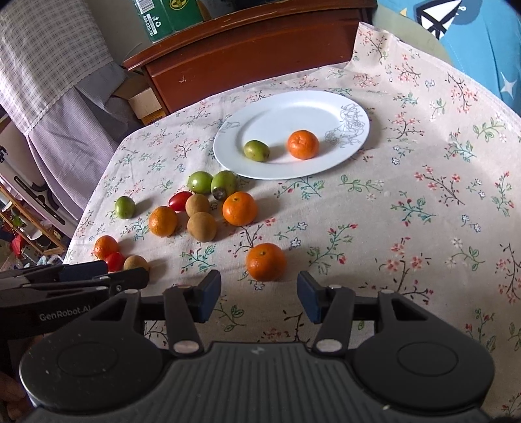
toward the white plate near (339, 122), the camera-relative depth direction for the orange near (266, 262): farther
camera-frame move from the brown fruit near (201, 226) to the orange near (266, 262): 58 mm to the right, 24 mm down and 47 mm back
the on-screen vertical direction for getting the white plate near (339, 122) to the brown fruit near (201, 226) is down
